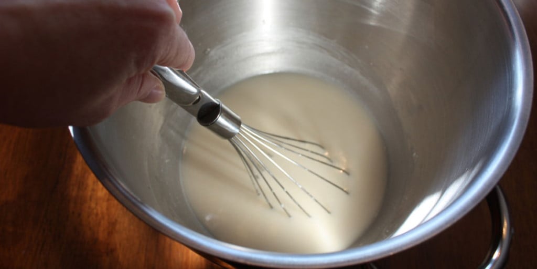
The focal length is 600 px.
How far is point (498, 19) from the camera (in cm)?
26.7
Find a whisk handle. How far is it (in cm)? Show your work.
Pixel: (199, 102)
Opposite edges: (153, 66), (236, 133)
Apparent size = √((236 − 153)² + (133 − 66)²) = 107 px
True size ≈ 5.0 cm
Depth = focal length × true size ÷ apparent size = 600 × 5.0 ÷ 107 = 28.0 cm
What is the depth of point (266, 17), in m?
0.37
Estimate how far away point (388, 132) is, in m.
0.36
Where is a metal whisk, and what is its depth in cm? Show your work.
Pixel: (250, 141)
Opposite edges: (152, 70), (347, 193)
Apparent size = √((347 − 152)² + (193 − 70)²) = 231 px
True size ≈ 12.8 cm
Depth = focal length × true size ÷ apparent size = 600 × 12.8 ÷ 231 = 33.2 cm
